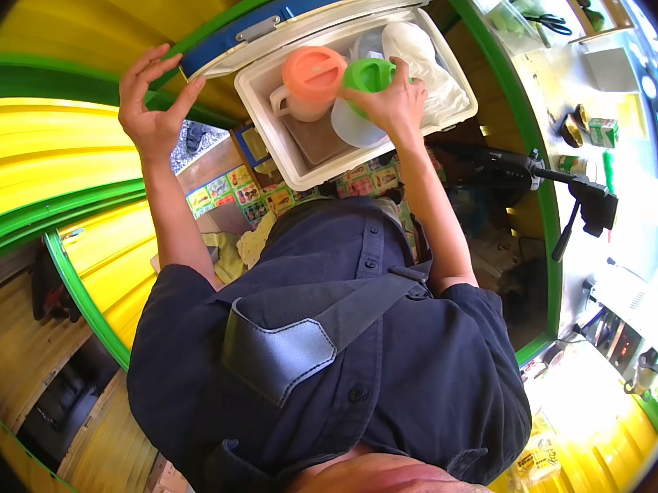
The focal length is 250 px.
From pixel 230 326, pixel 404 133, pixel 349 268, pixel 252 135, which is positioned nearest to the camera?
pixel 230 326

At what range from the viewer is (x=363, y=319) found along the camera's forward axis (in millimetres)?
213

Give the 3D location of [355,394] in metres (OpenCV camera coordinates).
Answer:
(0.018, 0.103, 0.154)

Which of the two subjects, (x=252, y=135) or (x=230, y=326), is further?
(x=252, y=135)

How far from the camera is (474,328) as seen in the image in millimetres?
216

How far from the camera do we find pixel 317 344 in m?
0.182

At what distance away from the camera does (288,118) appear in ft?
2.142

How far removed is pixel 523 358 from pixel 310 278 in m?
0.913

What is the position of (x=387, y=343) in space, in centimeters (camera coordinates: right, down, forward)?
(4.7, 7.9, 19.1)

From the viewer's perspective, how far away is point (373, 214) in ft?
1.280

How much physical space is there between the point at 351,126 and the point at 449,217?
25.9 cm

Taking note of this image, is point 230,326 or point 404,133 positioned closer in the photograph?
point 230,326

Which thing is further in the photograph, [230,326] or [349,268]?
[349,268]

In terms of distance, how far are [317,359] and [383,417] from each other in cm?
6.5

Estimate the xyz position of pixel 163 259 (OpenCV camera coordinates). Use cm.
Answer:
(-25.9, 2.3, 33.8)

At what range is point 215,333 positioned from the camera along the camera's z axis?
0.629 feet

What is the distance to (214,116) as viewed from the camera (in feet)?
2.622

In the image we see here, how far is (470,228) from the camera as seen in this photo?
1302 mm

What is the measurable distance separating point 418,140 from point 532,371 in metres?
0.964

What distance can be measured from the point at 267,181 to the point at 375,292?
2.359 ft

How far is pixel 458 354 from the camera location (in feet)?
0.614

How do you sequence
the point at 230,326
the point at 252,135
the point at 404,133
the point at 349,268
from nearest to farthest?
the point at 230,326 → the point at 349,268 → the point at 404,133 → the point at 252,135

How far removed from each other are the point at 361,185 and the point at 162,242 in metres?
1.115
